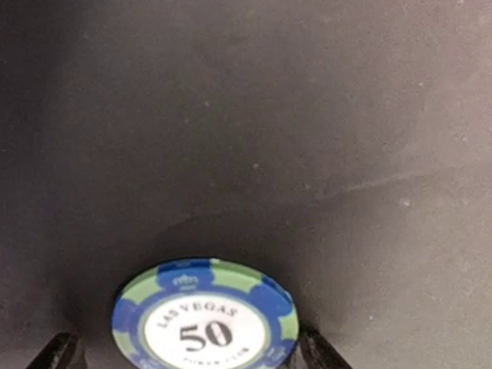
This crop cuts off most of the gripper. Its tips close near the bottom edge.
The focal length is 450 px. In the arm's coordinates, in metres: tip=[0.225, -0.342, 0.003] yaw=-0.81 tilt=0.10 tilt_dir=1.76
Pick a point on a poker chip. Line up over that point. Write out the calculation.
Poker chip: pixel (201, 324)
Where the gripper would land: (189, 355)
Offset right in the image ≈ 0.003 m
Offset up in the image ≈ 0.013 m
Image right, in the arm's axes = (cos(yaw), sin(yaw)) = (cos(-0.81), sin(-0.81)) = (0.689, -0.724)
Image up, in the arm's axes = (-sin(yaw), cos(yaw)) = (0.724, 0.689)
Move = offset right * image right + offset up * image up = 0.003 * (0.689, -0.724) + 0.013 * (0.724, 0.689) = (0.011, 0.007) m
Target = tip + move = (0.225, -0.342) + (0.011, 0.007) = (0.236, -0.335) m
Length of the move = sqrt(0.011^2 + 0.007^2) = 0.013 m
Lined up before moving (within 0.02 m)? 0.013 < 0.02, so yes
